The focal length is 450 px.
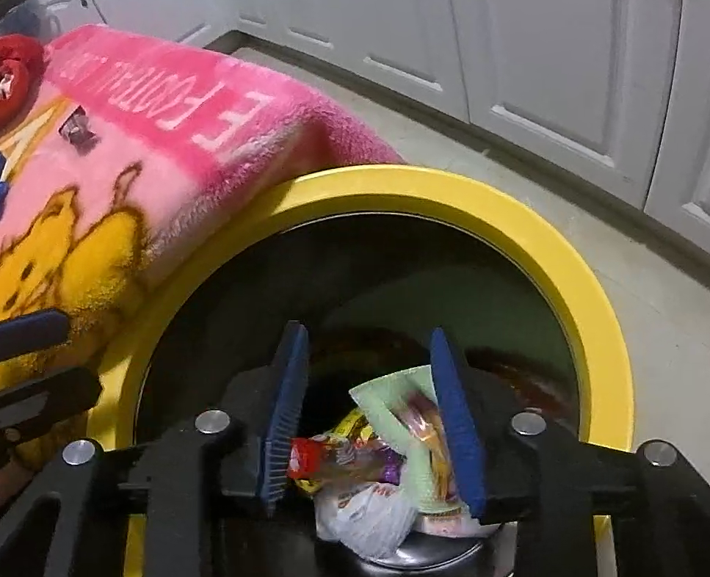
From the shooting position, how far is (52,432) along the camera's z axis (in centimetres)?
20.8

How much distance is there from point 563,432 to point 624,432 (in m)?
0.093

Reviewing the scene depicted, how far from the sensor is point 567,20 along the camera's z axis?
481mm

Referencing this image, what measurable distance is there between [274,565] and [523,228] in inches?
12.71

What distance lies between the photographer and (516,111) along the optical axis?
2.368ft

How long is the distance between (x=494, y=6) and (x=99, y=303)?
662mm

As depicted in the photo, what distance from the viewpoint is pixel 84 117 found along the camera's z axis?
317 millimetres

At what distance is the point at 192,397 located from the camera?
0.924 ft

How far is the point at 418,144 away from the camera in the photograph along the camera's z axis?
987 mm

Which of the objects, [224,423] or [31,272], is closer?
[224,423]

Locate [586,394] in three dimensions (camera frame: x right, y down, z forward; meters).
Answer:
(0.095, 0.047, 0.167)

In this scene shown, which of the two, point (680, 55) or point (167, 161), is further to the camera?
point (680, 55)

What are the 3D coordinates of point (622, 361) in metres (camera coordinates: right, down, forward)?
(0.107, 0.033, 0.158)

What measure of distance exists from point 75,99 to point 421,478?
1.607 feet

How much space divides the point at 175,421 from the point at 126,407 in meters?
0.043

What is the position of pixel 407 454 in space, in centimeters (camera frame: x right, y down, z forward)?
(4.0, 13.0, 33.5)

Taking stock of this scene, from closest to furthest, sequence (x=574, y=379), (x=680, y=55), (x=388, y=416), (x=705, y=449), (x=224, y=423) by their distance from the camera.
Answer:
(x=224, y=423), (x=574, y=379), (x=388, y=416), (x=680, y=55), (x=705, y=449)

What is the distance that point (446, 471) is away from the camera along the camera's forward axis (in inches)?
12.32

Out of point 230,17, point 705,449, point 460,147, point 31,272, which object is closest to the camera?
point 31,272

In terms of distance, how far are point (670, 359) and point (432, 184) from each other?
0.585m

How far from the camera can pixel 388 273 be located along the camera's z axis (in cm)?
30.8

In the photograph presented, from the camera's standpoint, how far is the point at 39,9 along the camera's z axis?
1.011 meters

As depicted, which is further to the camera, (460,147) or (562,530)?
(460,147)
